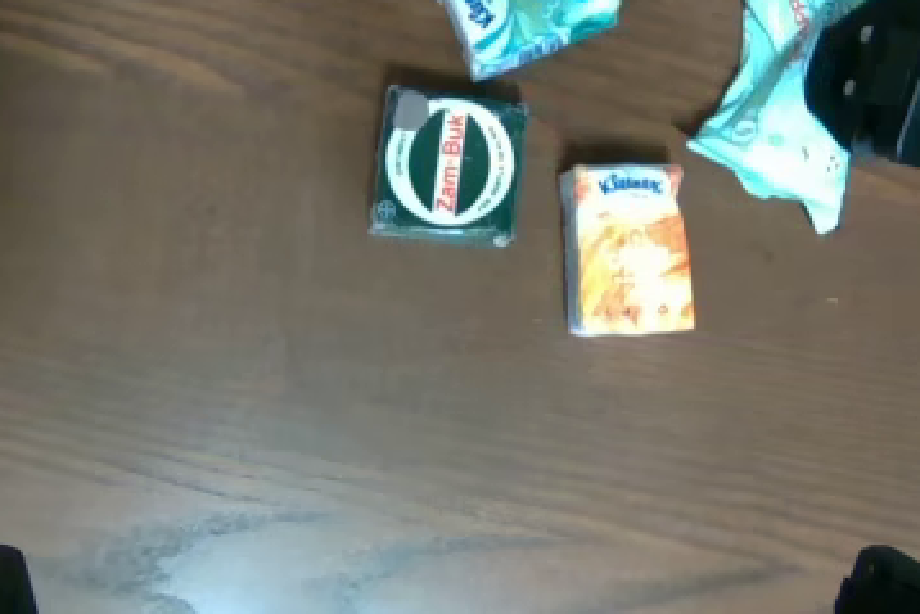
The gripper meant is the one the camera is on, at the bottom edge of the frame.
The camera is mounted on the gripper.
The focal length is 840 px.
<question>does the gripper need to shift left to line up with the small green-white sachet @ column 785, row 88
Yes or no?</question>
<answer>no</answer>
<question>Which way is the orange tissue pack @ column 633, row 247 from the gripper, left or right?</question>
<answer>right</answer>
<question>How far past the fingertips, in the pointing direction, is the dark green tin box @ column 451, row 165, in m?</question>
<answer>about 0.280m</answer>
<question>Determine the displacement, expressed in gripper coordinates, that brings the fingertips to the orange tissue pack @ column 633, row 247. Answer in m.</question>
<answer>right by 0.087m, down by 0.064m and forward by 0.260m</answer>
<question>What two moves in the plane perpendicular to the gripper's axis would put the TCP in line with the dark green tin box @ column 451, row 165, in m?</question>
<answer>right by 0.009m and down by 0.034m</answer>
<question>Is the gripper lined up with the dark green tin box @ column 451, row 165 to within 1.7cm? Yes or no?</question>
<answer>no</answer>
